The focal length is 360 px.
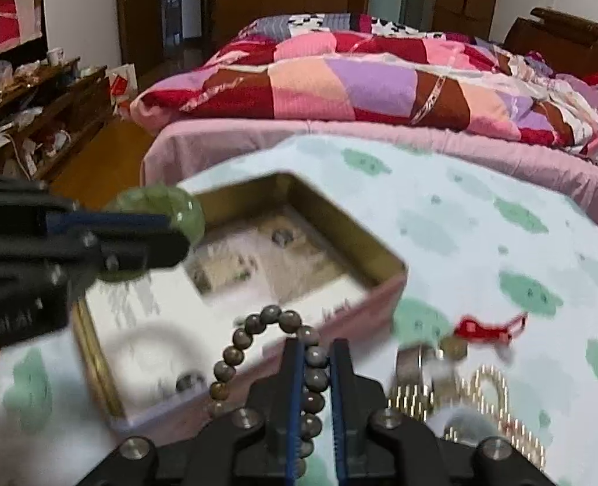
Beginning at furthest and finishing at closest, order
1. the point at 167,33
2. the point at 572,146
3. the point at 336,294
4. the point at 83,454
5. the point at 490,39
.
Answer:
the point at 167,33 → the point at 490,39 → the point at 572,146 → the point at 336,294 → the point at 83,454

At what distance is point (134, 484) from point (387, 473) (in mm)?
53

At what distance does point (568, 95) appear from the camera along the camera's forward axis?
3.425ft

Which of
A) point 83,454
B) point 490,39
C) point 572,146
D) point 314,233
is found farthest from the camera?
point 490,39

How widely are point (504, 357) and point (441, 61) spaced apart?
1.187 metres

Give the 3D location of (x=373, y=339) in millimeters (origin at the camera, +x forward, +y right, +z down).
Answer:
(231, 50, 65)

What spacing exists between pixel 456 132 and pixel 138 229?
3.225 feet

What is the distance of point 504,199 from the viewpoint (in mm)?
366

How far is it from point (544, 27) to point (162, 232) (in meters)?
2.895

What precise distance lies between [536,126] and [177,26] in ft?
14.581

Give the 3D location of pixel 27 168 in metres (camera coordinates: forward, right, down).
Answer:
(1.324, -1.306, -0.372)

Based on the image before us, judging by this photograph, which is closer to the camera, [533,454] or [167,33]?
[533,454]

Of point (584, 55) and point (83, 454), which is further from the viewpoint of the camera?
point (584, 55)

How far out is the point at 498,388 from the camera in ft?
0.645

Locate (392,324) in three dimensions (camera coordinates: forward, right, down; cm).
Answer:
(24.3, 6.6, 5.8)

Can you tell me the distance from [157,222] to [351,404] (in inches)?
4.29

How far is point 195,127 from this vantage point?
0.852 meters

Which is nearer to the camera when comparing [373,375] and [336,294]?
[373,375]

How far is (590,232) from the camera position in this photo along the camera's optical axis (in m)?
0.325

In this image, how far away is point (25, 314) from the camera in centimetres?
7.2

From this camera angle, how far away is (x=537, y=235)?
319 millimetres

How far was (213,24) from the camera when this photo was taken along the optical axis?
2799 millimetres

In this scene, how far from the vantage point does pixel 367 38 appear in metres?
1.092
